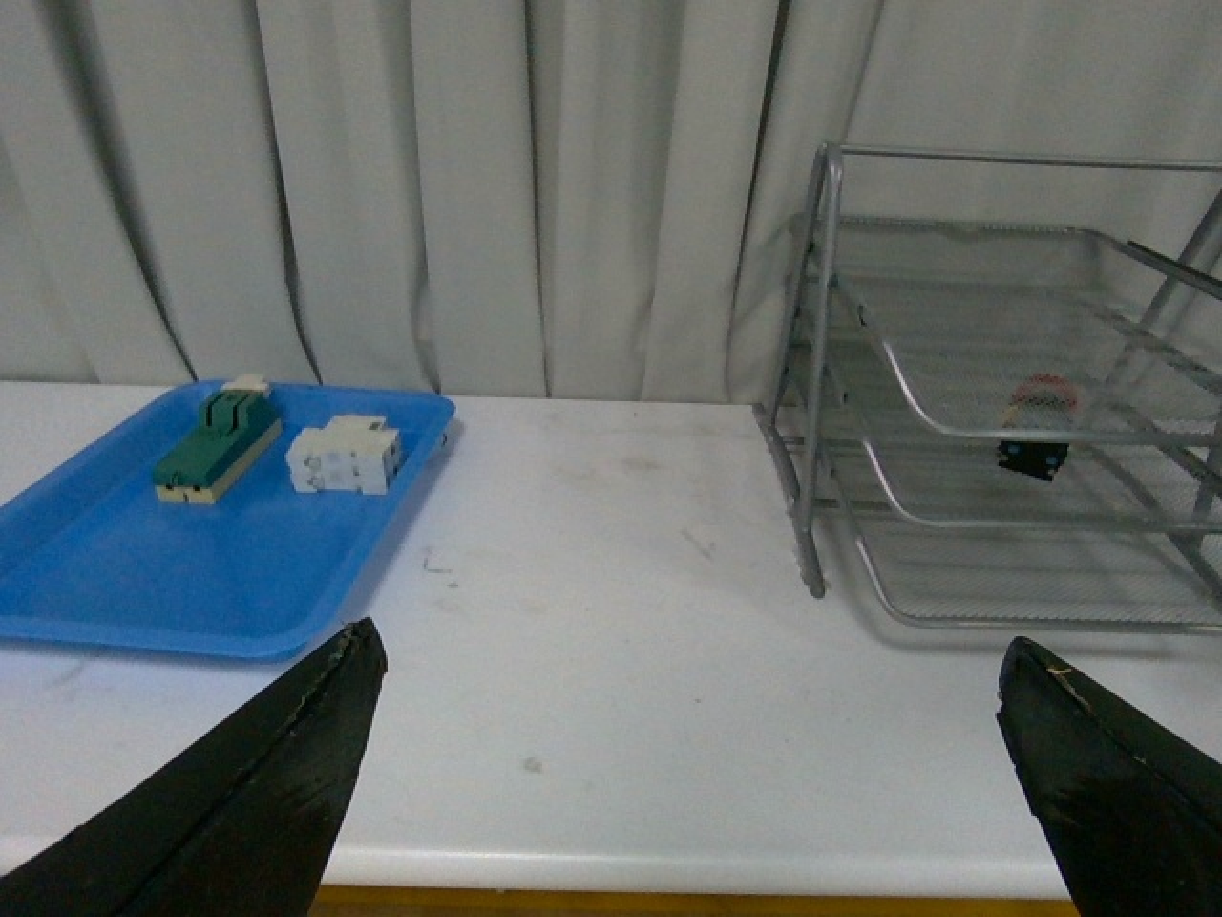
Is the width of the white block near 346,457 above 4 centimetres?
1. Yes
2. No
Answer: 1
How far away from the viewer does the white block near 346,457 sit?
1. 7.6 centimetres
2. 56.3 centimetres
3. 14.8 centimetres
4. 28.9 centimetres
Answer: 2
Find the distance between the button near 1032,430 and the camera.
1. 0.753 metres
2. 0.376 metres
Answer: 2
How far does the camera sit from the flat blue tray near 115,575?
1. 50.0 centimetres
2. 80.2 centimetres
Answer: 1
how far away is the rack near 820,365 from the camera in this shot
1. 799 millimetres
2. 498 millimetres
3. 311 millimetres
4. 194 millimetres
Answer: 2
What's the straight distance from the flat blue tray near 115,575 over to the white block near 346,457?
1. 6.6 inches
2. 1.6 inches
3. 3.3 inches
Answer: 1
